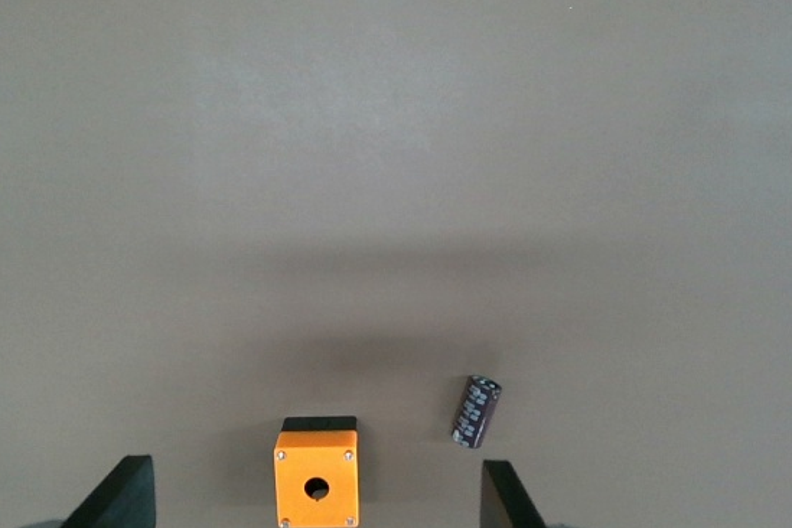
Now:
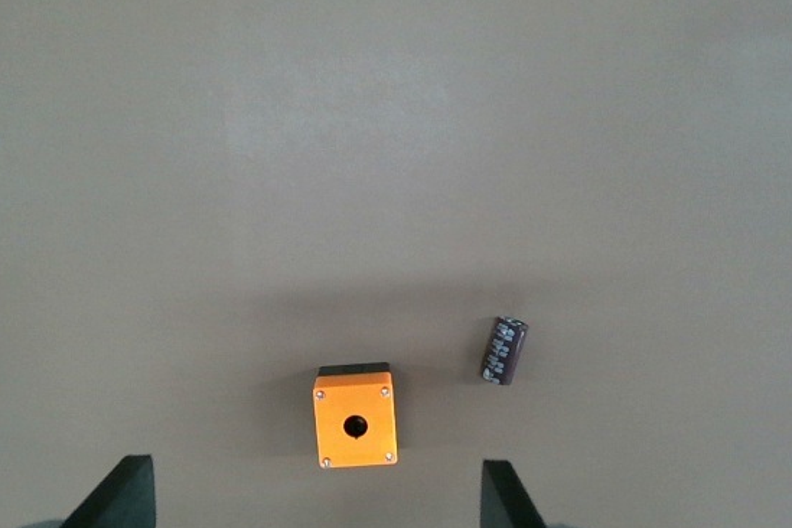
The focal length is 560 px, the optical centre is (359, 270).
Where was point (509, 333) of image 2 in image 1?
[482, 397]
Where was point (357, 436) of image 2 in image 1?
[317, 498]
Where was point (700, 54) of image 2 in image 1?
[696, 117]
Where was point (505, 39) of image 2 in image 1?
[494, 91]
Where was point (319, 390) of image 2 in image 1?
[280, 450]
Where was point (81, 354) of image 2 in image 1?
[35, 393]
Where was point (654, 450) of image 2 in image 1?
[623, 517]
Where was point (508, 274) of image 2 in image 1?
[484, 334]
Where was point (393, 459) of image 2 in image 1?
[354, 523]
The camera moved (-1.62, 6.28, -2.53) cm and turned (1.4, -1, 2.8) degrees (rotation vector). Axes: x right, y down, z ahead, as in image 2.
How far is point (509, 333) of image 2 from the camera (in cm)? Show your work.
In image 1: (482, 397)
Lens distortion: small
With the camera's turn undone = (482, 397) rotated by (-1.4, 1, -2.8) degrees = (499, 406)
Disparity in y = 406 - 333 = 73 px
Pixels from centre = 406 - 270 = 136 px
Depth = (focal length × move down - pixels from centre × move ahead) / disparity = (560 × 6.28 - 136 × (-2.53)) / 73 = (3516.8 - (-344.08)) / 73 = 3860.88 / 73 = 52.9 cm
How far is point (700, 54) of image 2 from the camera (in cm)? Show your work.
In image 1: (696, 117)
Lens distortion: small
With the camera's turn undone = (696, 117) rotated by (-1.4, 1, -2.8) degrees = (700, 114)
Disparity in y = 114 - 54 = 60 px
Pixels from centre = 114 - 270 = -156 px
Depth = (focal length × move down - pixels from centre × move ahead) / disparity = (560 × 6.28 - (-156) × (-2.53)) / 60 = (3516.8 - 394.68) / 60 = 3122.12 / 60 = 52.0 cm
